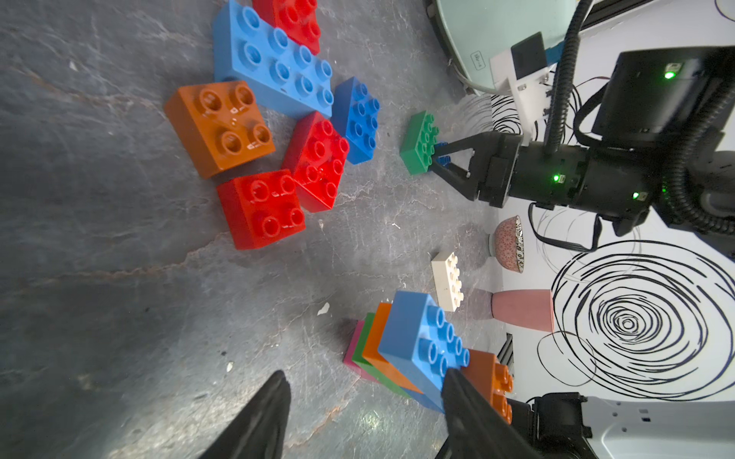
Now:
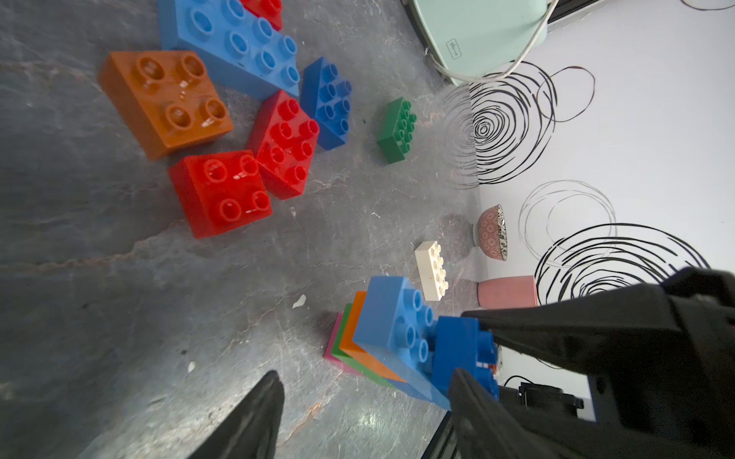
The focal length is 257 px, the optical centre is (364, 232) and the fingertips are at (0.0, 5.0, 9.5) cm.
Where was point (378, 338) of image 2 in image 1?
[402, 351]
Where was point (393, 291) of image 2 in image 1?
[417, 307]
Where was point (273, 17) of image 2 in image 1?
[312, 43]
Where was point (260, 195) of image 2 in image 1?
[296, 212]
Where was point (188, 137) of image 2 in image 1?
[237, 160]
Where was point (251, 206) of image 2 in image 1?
[288, 222]
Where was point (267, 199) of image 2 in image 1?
[302, 216]
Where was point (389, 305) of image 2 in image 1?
[413, 320]
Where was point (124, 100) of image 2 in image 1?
[185, 127]
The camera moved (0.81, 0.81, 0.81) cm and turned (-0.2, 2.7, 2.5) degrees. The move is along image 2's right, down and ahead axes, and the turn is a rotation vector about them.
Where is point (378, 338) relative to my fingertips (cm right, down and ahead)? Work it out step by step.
Same point in image 1: (402, 351)
Lens distortion: small
Corrected for the turn = (402, 351) rotated by (0.2, -2.7, -2.5) degrees = (395, 348)
Parallax in x = 395 - 378 = 17 px
Pixels from centre = 395 - 364 = 31 px
Depth = (focal length × move right - pixels from centre × move ahead) / parallax = (257 × 0.81 - 31 × 0.81) / 17 = (208.17 - 25.11) / 17 = 183.06 / 17 = 10.8 cm
Right of the camera ≈ 0.6 cm
Down from the camera ≈ 4.2 cm
Offset = (right, down, depth) - fingertips = (0.6, 4.2, 10.8) - (0.0, 5.0, 9.5) = (0.6, -0.8, 1.3) cm
Between the fingers? no
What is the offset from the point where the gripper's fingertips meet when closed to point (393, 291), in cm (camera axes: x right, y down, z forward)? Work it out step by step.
Same point in image 1: (417, 307)
Lens distortion: small
Corrected for the turn = (417, 307) rotated by (0.2, -2.7, -2.5) degrees = (408, 303)
Parallax in x = 408 - 393 = 15 px
Pixels from centre = 408 - 364 = 44 px
Depth = (focal length × move right - pixels from centre × move ahead) / parallax = (257 × 0.81 - 44 × 0.81) / 15 = (208.17 - 35.64) / 15 = 172.53 / 15 = 11.5 cm
Right of the camera = (x - centre x) × depth / focal length = (393 - 364) × 11.5 / 257 = 1.3 cm
Down from the camera = (y - centre y) × depth / focal length = (291 - 232) × 11.5 / 257 = 2.6 cm
Offset = (right, down, depth) - fingertips = (1.3, 2.6, 11.5) - (0.0, 5.0, 9.5) = (1.3, -2.4, 2.0) cm
Between the fingers? no
